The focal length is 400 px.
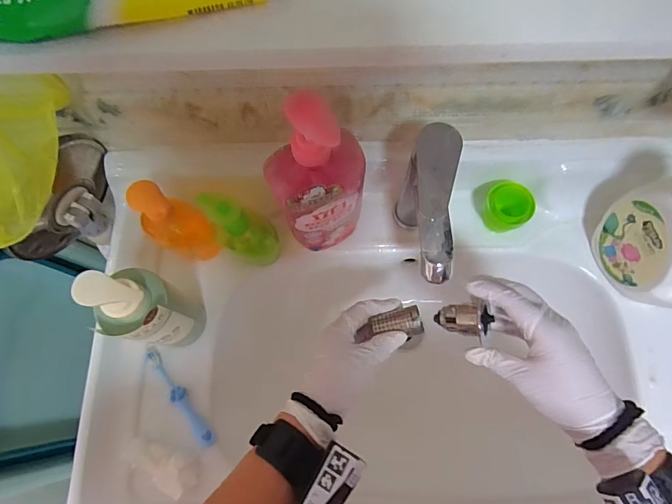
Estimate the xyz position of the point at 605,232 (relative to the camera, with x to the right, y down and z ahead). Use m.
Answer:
(0.339, -0.025, 0.508)

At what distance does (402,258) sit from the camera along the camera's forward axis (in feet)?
1.867

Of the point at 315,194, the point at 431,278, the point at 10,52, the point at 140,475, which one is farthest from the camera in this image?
the point at 140,475

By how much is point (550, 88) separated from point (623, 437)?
0.327m

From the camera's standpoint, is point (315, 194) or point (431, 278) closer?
point (315, 194)

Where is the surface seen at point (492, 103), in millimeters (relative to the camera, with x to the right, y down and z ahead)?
(170, -162, 439)

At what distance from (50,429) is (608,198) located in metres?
1.045

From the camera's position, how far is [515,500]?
553mm

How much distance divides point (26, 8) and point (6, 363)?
0.791 metres

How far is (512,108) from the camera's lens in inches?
17.64

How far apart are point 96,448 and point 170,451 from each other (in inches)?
3.28

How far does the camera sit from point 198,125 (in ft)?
1.568

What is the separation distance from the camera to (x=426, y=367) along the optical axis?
0.644 m

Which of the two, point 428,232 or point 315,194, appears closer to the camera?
point 315,194

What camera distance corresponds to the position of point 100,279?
329mm

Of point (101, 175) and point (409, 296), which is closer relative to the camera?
point (101, 175)

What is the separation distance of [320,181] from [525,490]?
1.672ft

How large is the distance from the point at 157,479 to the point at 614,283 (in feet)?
2.014

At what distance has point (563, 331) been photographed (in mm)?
337

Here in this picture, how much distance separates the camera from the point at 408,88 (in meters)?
0.416

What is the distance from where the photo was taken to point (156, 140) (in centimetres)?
50.9

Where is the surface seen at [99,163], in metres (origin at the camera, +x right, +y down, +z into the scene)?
(-0.302, -0.114, 0.517)

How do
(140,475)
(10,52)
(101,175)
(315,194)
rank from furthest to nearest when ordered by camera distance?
(101,175), (140,475), (315,194), (10,52)
